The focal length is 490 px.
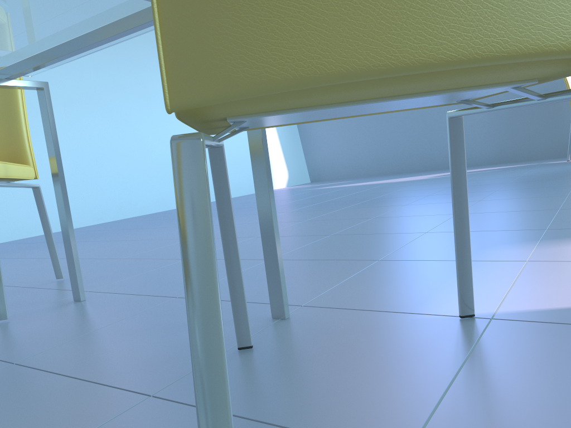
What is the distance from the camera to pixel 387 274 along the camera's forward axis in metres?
1.14

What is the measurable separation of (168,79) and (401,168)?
5.30m

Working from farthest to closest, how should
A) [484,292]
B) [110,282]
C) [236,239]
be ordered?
[110,282], [484,292], [236,239]

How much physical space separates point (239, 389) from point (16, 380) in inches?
15.2

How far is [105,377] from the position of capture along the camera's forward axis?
2.44 ft

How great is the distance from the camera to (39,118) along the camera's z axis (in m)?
3.46

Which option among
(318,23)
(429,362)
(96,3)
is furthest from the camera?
(96,3)

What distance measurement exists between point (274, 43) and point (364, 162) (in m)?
5.44

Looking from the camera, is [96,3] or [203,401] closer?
[203,401]

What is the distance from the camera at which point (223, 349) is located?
13.5 inches

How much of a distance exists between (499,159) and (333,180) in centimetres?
181

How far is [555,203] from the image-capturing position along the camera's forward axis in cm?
190

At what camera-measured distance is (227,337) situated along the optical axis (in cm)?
85

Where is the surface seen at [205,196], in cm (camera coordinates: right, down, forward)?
(-6, -1, 35)

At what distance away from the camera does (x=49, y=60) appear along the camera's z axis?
1.03 meters

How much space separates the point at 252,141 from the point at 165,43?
0.54 metres

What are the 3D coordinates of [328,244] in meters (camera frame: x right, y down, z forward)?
(0.14, 0.10, 1.62)

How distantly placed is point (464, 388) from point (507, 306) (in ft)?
1.01

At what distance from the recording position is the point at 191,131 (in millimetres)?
4582

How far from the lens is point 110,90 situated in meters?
3.91

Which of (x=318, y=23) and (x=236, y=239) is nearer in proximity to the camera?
(x=318, y=23)

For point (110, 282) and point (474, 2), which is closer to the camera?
point (474, 2)

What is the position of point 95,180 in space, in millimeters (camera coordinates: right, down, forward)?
(-1452, -254, 3782)
